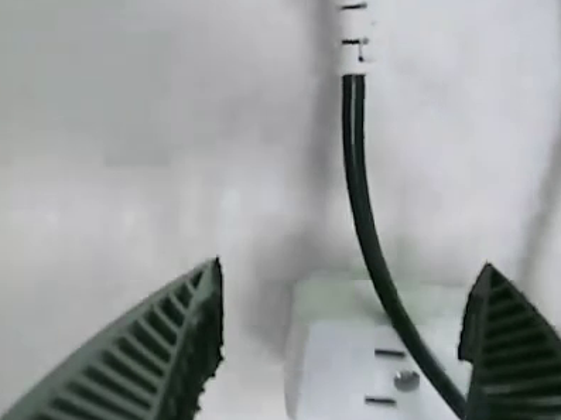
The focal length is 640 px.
- What depth would a depth sensor at the camera report for the spot at <266, 27>? Reply in plain English.
- It's roughly 12.8 centimeters from the lens.
- What depth would a depth sensor at the camera report for the table seen at <21, 40>? Reply in plain English.
- It's roughly 12.6 centimeters from the lens.
- What depth would a depth sensor at the camera report for the spot at <469, 64>? Reply in plain English.
- It's roughly 13.3 centimeters from the lens.
- What depth would a depth sensor at the camera report for the outlet socket seen at <355, 372>? Reply in plain English.
- It's roughly 14.0 centimeters from the lens.
- What depth would a depth sensor at the camera report for the spot at <253, 137>? Reply in plain English.
- It's roughly 13.6 centimeters from the lens.
- What depth would a depth sensor at the camera report for the spot at <44, 398>? Reply in plain English.
- It's roughly 9.1 centimeters from the lens.
